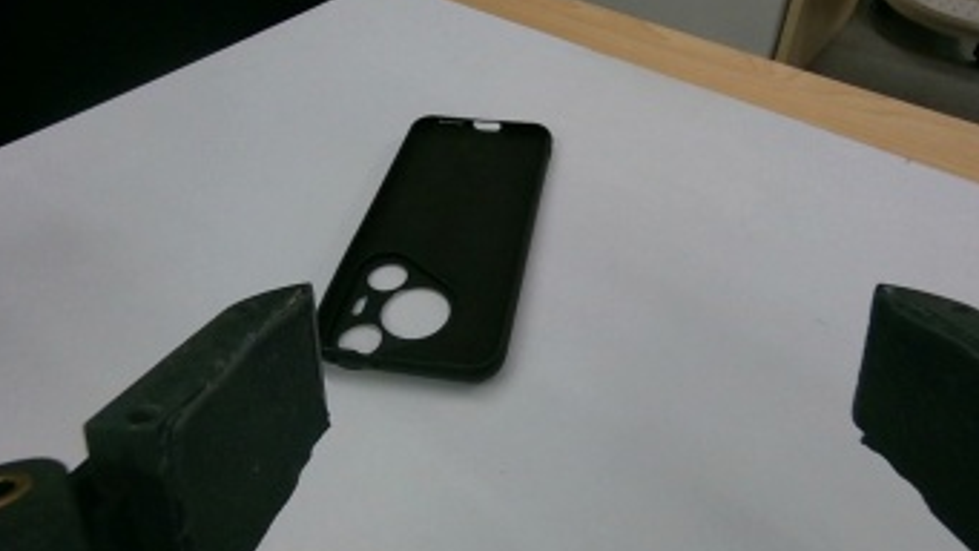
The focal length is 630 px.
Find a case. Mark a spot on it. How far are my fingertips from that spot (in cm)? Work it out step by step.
Where the fingertips would meet: pixel (581, 308), depth: about 11.2 cm
Case: pixel (443, 236), depth: about 29.3 cm
Forward = object depth - fingertip depth = 29.3 - 11.2 = 18.1 cm
Right of the fingertips: about -5.0 cm
Down from the fingertips: about -2.3 cm
Total distance = sqrt(forward^2 + right^2 + down^2) = sqrt(18.1^2 + (-5.0)^2 + (-2.3)^2) = 18.9 cm
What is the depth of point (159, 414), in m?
0.06
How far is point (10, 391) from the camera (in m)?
0.24
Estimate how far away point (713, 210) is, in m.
0.30
